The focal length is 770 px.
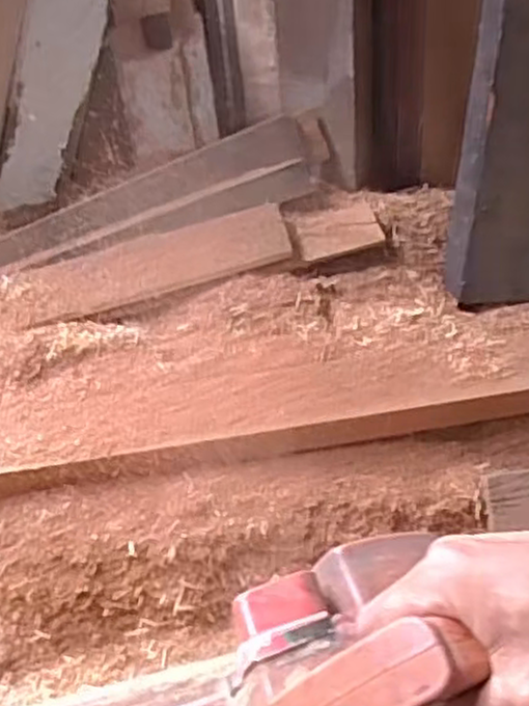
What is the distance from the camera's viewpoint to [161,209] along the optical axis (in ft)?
3.582

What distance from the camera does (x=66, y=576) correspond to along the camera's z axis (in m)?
0.783

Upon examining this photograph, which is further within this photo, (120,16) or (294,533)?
(120,16)

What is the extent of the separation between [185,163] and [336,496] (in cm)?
53.1

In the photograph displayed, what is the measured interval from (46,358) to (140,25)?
49.9 centimetres

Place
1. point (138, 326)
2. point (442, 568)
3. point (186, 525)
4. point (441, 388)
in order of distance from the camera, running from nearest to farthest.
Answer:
point (442, 568)
point (186, 525)
point (441, 388)
point (138, 326)

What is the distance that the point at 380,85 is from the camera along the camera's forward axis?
1.229 m

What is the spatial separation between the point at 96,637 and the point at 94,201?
1.936 feet

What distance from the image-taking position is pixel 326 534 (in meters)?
0.834

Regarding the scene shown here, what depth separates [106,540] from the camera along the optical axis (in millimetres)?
793

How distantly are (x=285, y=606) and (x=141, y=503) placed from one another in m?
0.447

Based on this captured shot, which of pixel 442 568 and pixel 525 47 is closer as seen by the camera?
pixel 442 568

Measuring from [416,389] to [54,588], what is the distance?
1.478 feet

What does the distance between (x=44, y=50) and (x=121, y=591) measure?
0.740 m

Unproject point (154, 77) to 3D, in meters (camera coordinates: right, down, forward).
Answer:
(-0.160, -0.395, 1.122)

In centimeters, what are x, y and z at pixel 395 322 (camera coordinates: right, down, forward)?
(16.9, -3.9, 101.0)

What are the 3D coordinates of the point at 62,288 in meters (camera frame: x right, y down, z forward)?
(-0.269, -0.086, 1.021)

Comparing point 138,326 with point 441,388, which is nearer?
point 441,388

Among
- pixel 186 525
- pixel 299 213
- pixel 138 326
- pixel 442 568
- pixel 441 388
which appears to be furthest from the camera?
pixel 299 213

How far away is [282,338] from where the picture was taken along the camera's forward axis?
986 millimetres

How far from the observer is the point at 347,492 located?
2.788 feet

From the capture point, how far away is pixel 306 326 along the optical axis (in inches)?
39.36

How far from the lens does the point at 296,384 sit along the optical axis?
2.953 ft
